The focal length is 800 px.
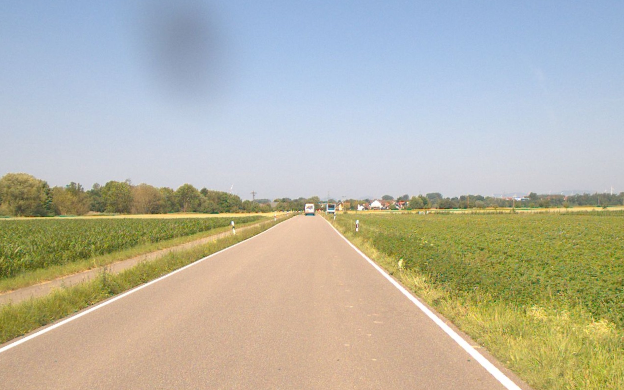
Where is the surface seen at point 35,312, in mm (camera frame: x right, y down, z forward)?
(-4085, 1665, 11839)

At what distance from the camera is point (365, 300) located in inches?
533

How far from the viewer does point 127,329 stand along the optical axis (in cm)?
1098

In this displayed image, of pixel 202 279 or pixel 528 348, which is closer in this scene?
pixel 528 348

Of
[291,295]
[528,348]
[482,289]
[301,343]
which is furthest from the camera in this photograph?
[291,295]

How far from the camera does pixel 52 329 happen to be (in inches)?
448

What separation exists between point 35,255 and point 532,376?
22.6 m

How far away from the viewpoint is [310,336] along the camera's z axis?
968 cm

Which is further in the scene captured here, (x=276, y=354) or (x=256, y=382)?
(x=276, y=354)

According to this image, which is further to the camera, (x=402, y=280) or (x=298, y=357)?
(x=402, y=280)

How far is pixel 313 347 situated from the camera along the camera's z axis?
346 inches

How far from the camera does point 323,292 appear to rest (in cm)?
1493

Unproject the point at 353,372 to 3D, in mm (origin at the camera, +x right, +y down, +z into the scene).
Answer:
(392, 1608, 7520)

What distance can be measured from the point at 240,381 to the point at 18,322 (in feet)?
17.2

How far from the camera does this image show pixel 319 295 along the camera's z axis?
1443 cm

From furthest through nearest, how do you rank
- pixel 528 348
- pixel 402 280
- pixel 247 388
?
1. pixel 402 280
2. pixel 528 348
3. pixel 247 388

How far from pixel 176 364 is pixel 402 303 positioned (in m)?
5.90

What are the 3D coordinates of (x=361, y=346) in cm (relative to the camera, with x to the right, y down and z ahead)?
(56, 164, 903)

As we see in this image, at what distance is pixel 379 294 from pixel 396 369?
275 inches

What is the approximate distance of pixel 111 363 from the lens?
8383 mm

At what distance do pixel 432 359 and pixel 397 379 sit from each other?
1.04 metres

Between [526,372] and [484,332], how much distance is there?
85.6 inches

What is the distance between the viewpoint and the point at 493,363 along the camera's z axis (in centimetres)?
794
